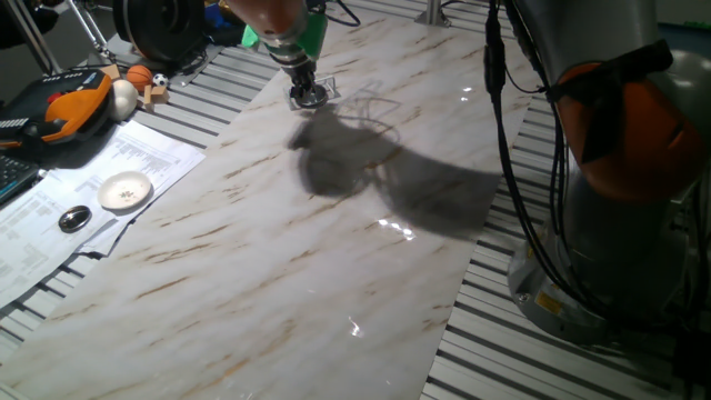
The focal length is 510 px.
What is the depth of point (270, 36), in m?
0.835
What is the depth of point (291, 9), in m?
0.774
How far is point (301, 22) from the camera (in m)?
0.841
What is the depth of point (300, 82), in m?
1.018
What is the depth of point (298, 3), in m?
0.783
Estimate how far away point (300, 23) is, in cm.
83.9
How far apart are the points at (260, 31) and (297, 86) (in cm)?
21.0
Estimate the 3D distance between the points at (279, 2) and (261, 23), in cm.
6.1
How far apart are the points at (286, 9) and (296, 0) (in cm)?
2.3
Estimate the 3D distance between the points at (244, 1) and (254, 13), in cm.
2.8
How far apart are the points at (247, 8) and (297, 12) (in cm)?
8.8
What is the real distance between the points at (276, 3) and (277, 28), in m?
0.069
